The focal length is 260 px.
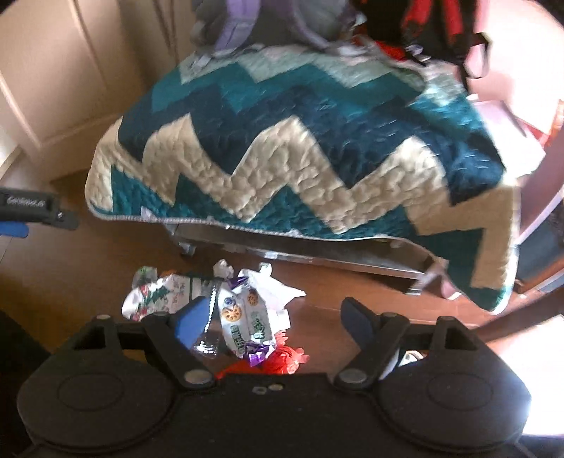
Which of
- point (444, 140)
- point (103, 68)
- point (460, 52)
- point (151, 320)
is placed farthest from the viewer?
point (103, 68)

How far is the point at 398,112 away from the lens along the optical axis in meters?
0.299

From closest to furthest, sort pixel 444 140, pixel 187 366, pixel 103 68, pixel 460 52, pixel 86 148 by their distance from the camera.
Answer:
pixel 187 366
pixel 444 140
pixel 460 52
pixel 103 68
pixel 86 148

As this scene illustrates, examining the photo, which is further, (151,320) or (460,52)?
(460,52)

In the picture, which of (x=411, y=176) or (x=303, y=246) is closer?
(x=411, y=176)

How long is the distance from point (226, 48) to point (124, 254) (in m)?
0.617

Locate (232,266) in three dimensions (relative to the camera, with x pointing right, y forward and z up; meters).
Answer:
(-0.112, 0.639, -0.064)

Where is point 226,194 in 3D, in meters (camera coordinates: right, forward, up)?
(-0.073, 0.364, 0.065)

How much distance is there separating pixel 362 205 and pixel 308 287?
31.0cm

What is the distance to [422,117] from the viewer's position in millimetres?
291

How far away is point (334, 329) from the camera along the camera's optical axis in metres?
0.540

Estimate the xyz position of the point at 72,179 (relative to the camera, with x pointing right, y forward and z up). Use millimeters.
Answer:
(-994, 965, 294)

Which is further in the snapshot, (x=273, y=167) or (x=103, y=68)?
(x=103, y=68)

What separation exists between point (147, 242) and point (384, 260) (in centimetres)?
62.4

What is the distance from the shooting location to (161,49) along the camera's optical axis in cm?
58.6

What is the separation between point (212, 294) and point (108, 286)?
36.1cm

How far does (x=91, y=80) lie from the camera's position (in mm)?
607

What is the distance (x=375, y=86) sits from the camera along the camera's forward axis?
34.4 centimetres

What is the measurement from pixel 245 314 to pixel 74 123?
1001 mm

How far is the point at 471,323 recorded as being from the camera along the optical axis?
487 millimetres

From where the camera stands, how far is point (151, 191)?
0.414m

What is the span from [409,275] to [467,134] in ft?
1.003

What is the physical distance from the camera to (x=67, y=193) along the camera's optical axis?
91.2cm
